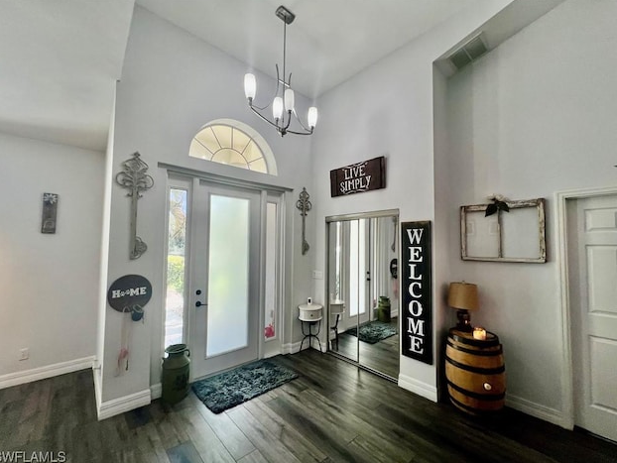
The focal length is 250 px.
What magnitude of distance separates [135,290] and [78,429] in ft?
3.87

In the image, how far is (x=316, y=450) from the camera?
1908 mm

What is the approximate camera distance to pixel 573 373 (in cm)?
223

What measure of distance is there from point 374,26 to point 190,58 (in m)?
2.14

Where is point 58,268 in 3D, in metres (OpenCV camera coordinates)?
(-3.17, 0.47, 3.12)

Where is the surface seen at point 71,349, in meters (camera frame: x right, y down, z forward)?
(-3.04, 1.52, 3.16)

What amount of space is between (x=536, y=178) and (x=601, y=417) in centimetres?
213

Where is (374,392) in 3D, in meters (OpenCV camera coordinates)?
(0.72, 1.76, 2.71)

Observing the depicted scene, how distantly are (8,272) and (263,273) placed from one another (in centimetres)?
289

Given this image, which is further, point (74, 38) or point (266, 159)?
point (266, 159)

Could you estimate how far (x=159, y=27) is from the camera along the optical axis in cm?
270

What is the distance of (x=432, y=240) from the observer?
8.75 ft

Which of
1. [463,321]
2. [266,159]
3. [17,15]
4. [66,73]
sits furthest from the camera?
[266,159]

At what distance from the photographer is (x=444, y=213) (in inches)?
112

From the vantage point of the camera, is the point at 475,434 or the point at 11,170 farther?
the point at 11,170

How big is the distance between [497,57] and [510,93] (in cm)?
46

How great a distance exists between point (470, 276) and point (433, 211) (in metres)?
0.87

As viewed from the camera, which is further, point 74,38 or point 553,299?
point 553,299

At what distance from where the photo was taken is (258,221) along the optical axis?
346cm

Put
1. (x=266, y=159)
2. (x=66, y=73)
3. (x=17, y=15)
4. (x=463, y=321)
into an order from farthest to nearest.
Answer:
(x=266, y=159) → (x=463, y=321) → (x=66, y=73) → (x=17, y=15)

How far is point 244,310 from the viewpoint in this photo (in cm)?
332

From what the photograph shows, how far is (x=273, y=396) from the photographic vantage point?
8.53ft

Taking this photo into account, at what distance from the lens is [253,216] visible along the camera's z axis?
3.42 metres
